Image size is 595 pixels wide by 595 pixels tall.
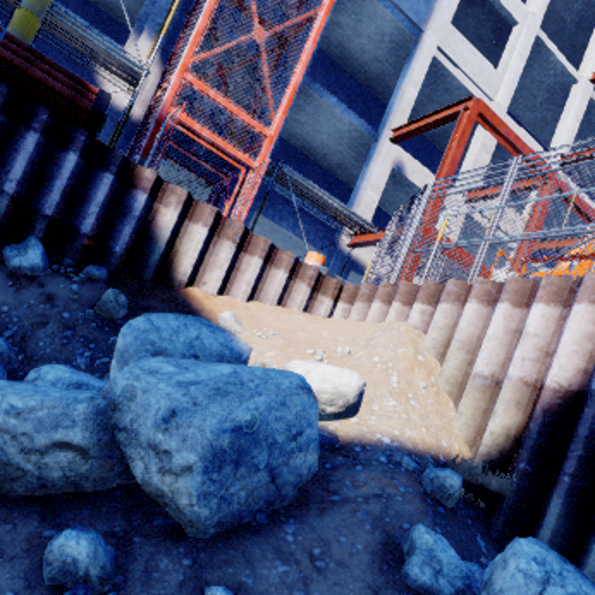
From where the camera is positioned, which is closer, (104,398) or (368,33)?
(104,398)

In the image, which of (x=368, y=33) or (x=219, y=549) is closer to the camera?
(x=219, y=549)

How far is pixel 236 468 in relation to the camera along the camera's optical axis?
11.5ft

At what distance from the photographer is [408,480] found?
15.3 feet

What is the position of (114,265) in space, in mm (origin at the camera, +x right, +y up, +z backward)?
(-2585, 382, -7951)

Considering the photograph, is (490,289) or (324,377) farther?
(490,289)

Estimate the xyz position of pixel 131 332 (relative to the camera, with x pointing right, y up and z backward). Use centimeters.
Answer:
(-160, -38, -533)

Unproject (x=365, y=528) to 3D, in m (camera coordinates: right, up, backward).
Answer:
(0.49, -1.69, -3.78)

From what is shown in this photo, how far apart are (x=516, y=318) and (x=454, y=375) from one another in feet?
3.22

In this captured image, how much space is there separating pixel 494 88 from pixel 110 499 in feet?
75.3

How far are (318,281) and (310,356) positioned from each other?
103 inches

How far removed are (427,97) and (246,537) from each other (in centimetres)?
2297

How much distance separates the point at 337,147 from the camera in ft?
71.0

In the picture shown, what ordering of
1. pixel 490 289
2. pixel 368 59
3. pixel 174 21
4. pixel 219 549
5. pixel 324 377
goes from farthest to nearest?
pixel 368 59
pixel 174 21
pixel 490 289
pixel 324 377
pixel 219 549

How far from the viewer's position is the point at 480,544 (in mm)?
4471

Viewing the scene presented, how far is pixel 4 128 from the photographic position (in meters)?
7.47

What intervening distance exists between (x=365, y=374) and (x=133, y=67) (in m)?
11.1

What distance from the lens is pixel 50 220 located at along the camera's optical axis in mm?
7604

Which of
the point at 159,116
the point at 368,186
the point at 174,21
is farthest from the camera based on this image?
the point at 368,186

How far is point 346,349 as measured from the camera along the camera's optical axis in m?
7.49

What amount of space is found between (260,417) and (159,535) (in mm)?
1002

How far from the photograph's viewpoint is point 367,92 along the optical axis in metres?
24.7

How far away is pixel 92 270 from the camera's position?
7.56 metres
